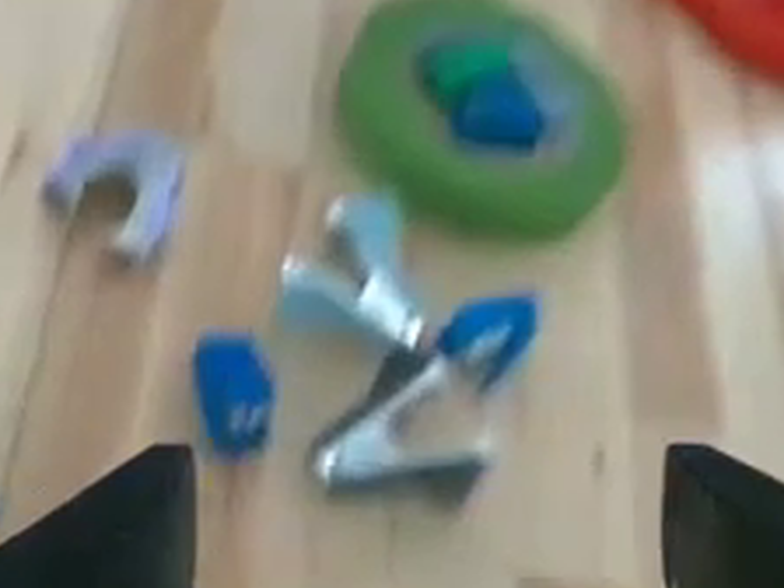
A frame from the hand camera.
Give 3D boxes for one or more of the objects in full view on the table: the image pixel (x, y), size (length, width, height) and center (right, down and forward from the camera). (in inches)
silver metal bracket: [362, 288], [2.7, 1.8, 0.8], [-0.6, -0.3, 16.0] in
purple U-shaped piece: [148, 162], [2.0, 1.8, 0.7], [-3.6, -1.5, 15.5] in

